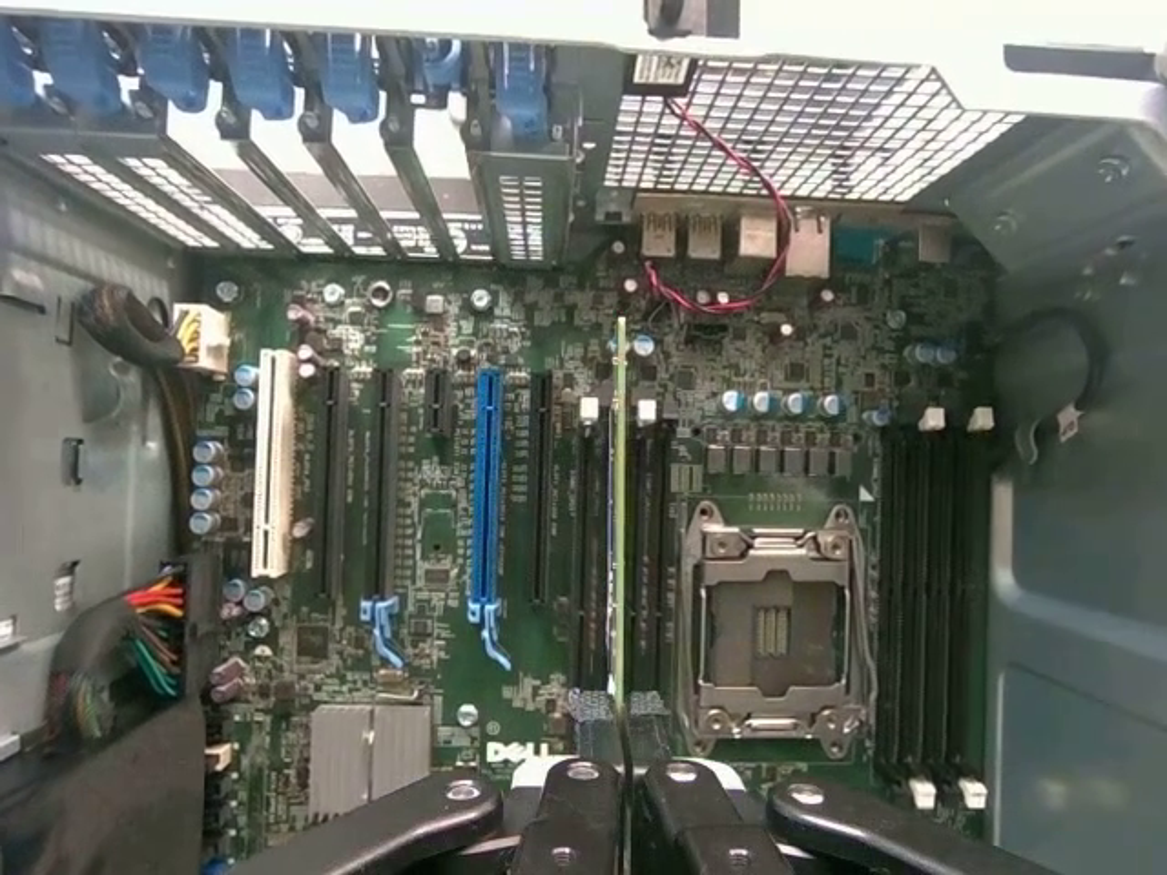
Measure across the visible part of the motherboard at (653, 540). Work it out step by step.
True span ≈ 29.2 cm
Opposite edges: (226, 559), (957, 527)
Span in pixels = √((957 - 226)² + (559 - 527)²) = 732 px
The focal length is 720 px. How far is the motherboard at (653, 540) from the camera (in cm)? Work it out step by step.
Depth = focal length × true span / span in pixels = 720 × 29.2 / 732 = 28.7 cm
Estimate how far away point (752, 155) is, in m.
0.223
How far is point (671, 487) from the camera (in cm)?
28.9
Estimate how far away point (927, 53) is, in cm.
14.4
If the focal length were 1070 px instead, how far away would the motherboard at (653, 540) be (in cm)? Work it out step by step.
Depth = focal length × true span / span in pixels = 1070 × 29.2 / 732 = 42.7 cm
